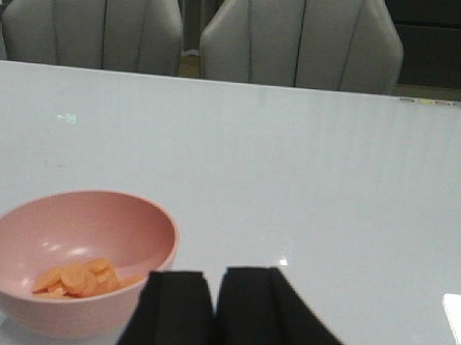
**How far must the arm move sideways so the gripper is aligned with the pink bowl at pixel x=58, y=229?**
Left by 4.7in.

**Ignoring left-right and up-down, how far ahead of the fingers along the approach axis is the pink bowl?**
10.5in.

